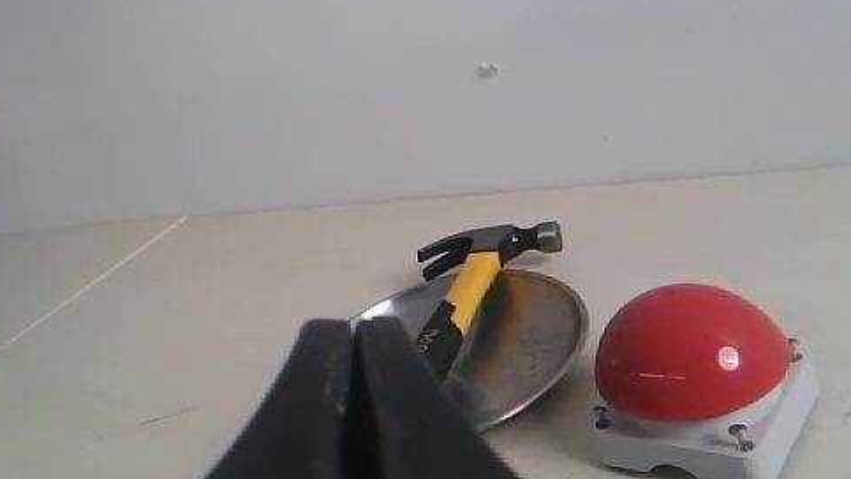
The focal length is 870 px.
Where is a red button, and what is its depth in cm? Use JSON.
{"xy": [689, 351], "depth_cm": 41.3}
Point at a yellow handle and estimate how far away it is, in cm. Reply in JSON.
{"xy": [481, 266], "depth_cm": 64.0}
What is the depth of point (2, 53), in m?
1.089
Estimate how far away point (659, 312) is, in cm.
43.4
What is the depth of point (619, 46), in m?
0.715
